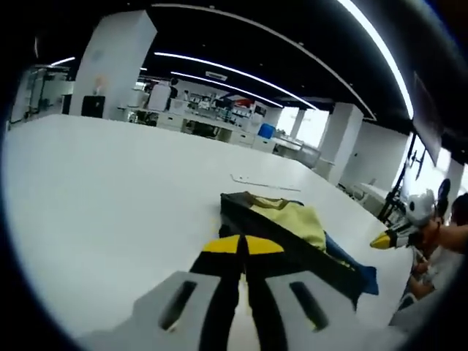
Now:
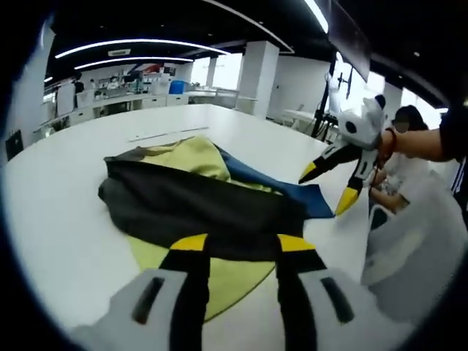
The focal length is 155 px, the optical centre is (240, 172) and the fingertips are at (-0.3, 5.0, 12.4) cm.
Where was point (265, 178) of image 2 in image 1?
[348, 257]
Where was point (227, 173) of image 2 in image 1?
[325, 246]
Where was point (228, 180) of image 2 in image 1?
[324, 251]
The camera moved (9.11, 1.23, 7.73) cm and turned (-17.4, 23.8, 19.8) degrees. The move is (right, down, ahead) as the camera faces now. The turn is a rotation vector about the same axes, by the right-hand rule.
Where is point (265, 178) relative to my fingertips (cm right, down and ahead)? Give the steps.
In image 1: (348, 257)
Lens distortion: too large to triangulate
Estimated depth ≈ 23.2 cm
Right of the camera = (x − centre x) × depth ÷ focal length = (265 − 240) × 23.2 ÷ 155 = 3.7 cm
Down from the camera = (y − centre y) × depth ÷ focal length = (178 − 172) × 23.2 ÷ 155 = 0.9 cm
Offset = (right, down, depth) − fingertips = (3.7, 0.9, 23.2) − (-0.3, 5.0, 12.4) = (4.0, -4.1, 10.8) cm
Between the fingers? no
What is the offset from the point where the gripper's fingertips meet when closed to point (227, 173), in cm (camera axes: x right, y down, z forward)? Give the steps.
In image 1: (325, 246)
Lens distortion: too large to triangulate
Estimated depth ≈ 23.1 cm
Right of the camera = (x − centre x) × depth ÷ focal length = (227 − 240) × 23.1 ÷ 155 = -1.9 cm
Down from the camera = (y − centre y) × depth ÷ focal length = (173 − 172) × 23.1 ÷ 155 = 0.1 cm
Offset = (right, down, depth) − fingertips = (-1.9, 0.1, 23.1) − (-0.3, 5.0, 12.4) = (-1.6, -4.9, 10.7) cm
Between the fingers? no
